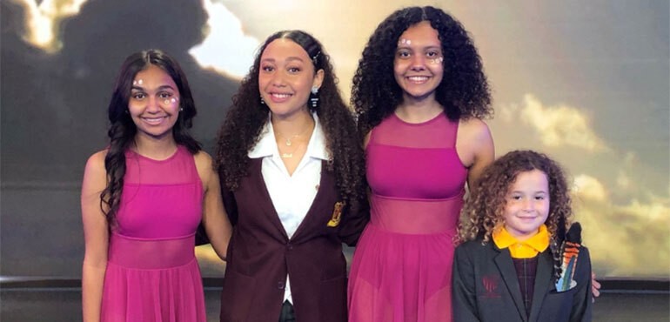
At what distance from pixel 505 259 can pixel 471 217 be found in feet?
0.51

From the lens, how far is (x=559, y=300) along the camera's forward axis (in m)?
1.69

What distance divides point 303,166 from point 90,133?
236cm

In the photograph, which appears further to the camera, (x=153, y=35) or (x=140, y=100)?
(x=153, y=35)

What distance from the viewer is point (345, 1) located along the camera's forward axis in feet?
11.9

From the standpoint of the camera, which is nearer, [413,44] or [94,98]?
[413,44]

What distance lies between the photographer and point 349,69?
12.0 feet

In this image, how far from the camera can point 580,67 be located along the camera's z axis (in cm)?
357

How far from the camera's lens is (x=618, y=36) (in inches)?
140

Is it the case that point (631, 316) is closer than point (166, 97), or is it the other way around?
point (166, 97)

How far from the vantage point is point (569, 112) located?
3594 millimetres

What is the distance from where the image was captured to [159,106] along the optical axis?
1813 mm

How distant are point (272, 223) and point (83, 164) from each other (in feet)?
7.90

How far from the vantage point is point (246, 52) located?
12.0 feet

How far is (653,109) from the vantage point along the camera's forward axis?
358 centimetres

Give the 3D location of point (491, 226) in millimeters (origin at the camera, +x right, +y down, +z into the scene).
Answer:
(442, 186, 1774)

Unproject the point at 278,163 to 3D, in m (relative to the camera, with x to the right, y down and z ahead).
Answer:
(-0.16, 0.01, 1.80)

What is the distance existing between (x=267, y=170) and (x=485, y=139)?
653 mm

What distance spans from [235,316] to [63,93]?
246 centimetres

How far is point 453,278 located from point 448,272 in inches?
2.1

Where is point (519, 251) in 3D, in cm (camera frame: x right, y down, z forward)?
(51, 25, 174)
